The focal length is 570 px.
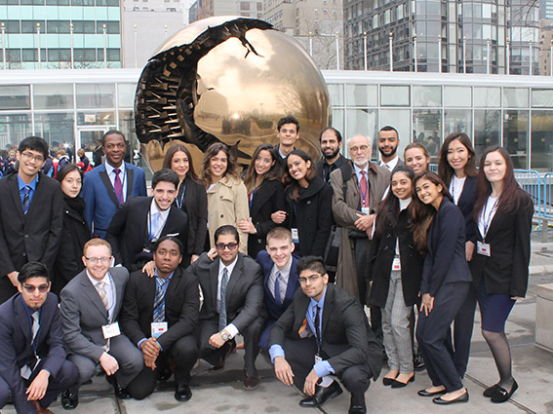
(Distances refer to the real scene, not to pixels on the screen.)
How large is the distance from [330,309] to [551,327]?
219 cm

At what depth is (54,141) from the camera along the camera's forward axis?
18342 mm

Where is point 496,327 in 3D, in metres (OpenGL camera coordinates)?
(1.52, -0.83, -4.01)

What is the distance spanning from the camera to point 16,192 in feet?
13.8

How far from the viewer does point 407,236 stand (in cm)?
409

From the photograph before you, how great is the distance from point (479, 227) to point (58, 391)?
3.09 metres

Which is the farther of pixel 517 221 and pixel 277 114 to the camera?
pixel 277 114

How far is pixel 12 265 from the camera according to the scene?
414 centimetres

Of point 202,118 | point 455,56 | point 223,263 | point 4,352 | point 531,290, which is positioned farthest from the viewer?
point 455,56

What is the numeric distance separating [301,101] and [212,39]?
1.09 meters

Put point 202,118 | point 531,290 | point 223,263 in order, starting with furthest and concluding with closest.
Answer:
point 531,290 > point 202,118 > point 223,263

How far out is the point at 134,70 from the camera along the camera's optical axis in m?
18.6

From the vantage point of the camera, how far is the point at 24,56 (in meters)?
56.6

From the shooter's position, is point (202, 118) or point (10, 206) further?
point (202, 118)

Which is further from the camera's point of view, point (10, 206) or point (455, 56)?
point (455, 56)

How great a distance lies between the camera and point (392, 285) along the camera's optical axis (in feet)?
13.9

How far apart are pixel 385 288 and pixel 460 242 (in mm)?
632

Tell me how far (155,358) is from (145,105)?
2.97 meters

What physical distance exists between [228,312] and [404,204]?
1.57 metres

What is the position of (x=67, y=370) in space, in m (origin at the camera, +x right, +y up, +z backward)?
(-1.39, -1.09, -3.75)

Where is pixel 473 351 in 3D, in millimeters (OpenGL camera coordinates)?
(1697, -1245, -5004)

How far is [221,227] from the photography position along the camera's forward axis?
4.40 meters

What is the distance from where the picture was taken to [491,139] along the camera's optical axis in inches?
898
